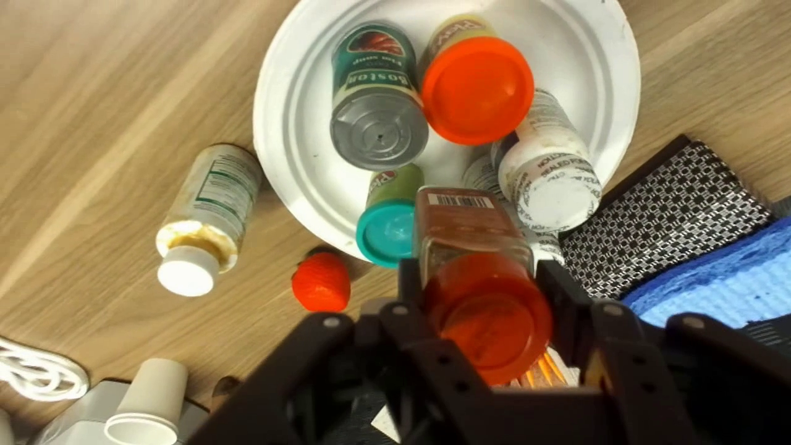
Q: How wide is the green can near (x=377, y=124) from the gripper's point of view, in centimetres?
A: 3.8
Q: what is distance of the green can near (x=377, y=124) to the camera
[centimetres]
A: 20.1
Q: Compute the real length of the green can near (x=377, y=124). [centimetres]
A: 7.5
